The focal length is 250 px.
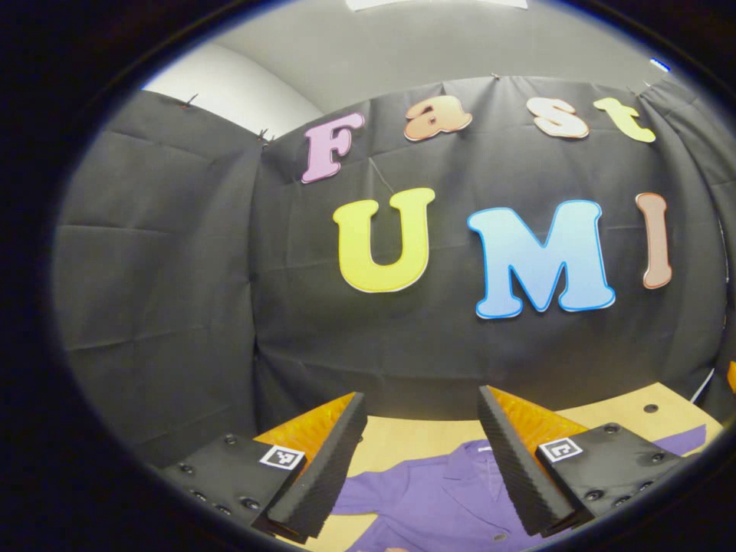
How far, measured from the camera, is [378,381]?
718 millimetres

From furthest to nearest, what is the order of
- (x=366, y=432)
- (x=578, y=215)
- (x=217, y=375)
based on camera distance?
(x=217, y=375), (x=366, y=432), (x=578, y=215)

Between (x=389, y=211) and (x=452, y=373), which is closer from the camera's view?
(x=452, y=373)

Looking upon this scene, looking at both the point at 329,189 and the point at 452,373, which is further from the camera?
the point at 329,189

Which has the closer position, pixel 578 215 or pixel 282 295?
pixel 578 215

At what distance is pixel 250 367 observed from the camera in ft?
3.25

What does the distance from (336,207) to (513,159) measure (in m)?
0.65

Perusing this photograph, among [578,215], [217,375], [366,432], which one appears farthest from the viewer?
[217,375]

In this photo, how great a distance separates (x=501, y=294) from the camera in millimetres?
573

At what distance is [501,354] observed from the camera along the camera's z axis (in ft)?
1.83

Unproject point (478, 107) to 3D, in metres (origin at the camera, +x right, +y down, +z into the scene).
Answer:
(0.383, -0.761, 0.670)

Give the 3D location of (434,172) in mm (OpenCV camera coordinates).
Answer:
(207, -399, 734)

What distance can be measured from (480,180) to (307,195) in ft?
2.28

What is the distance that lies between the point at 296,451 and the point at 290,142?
4.896 feet

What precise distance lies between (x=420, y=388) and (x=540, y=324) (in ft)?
1.34

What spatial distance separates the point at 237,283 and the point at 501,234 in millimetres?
1119

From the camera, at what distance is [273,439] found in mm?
84

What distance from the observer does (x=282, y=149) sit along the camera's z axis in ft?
3.83

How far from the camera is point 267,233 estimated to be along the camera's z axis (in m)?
1.08

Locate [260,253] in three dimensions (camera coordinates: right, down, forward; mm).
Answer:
(-517, -121, 1086)

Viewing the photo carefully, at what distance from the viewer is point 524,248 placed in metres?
0.55

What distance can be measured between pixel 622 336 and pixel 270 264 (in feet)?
4.38

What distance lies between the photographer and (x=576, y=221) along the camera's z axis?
18.79 inches
